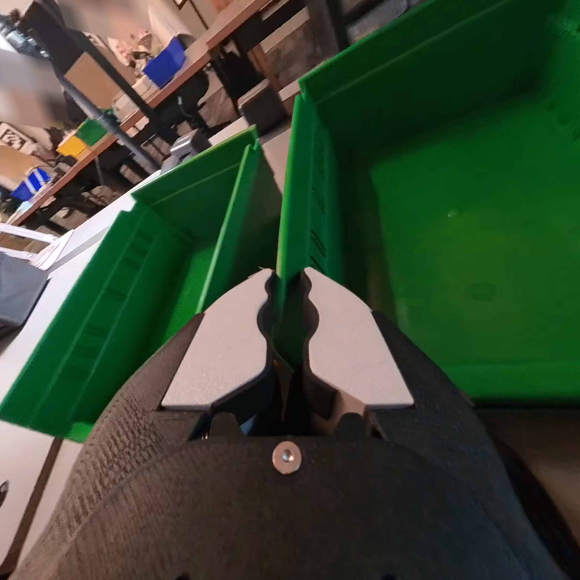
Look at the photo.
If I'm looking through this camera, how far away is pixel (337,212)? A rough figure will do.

24 cm

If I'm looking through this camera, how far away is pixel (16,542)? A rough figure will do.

25 cm

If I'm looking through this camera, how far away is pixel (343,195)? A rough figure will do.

27 cm

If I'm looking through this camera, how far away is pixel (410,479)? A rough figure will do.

5 cm

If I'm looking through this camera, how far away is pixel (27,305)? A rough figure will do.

59 cm

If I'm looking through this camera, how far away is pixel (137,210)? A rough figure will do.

33 cm

